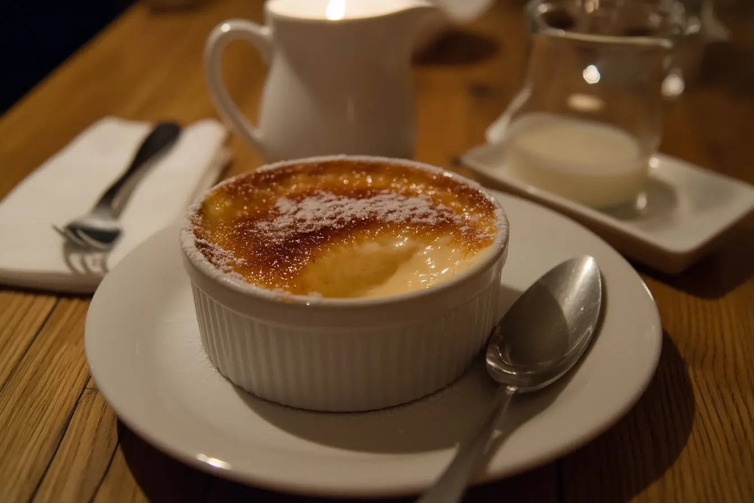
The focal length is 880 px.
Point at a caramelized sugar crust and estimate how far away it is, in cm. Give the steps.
Location: (333, 218)
Opposite edges: (195, 232), (491, 204)
Size in pixels = sqrt((491 - 195)**2 + (232 - 204)**2) = 297 px
Real size ~ 10.0 cm
Distance = focal length * real size / size in pixels = 880 * 10.0 / 297 = 29.6 cm
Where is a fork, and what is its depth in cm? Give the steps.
Location: (105, 208)
Opposite edges: (78, 246), (174, 122)
Size in pixels = sqrt((174 - 78)**2 + (246 - 122)**2) = 157 px
Real size ~ 6.2 cm
Distance = focal length * real size / size in pixels = 880 * 6.2 / 157 = 34.8 cm
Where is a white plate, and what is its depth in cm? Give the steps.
Location: (357, 443)
Opposite edges: (103, 389), (655, 366)
Size in pixels = sqrt((655 - 103)**2 + (389 - 366)**2) = 552 px
Real size ~ 16.1 cm
Distance = focal length * real size / size in pixels = 880 * 16.1 / 552 = 25.7 cm
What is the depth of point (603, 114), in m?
0.398
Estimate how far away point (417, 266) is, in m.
0.279
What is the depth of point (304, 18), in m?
0.348
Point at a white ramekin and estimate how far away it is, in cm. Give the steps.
Location: (345, 329)
Opposite edges: (203, 334), (495, 320)
Size in pixels = sqrt((495 - 203)**2 + (334 - 320)**2) = 292 px
Real size ~ 8.6 cm
Distance = focal length * real size / size in pixels = 880 * 8.6 / 292 = 25.9 cm
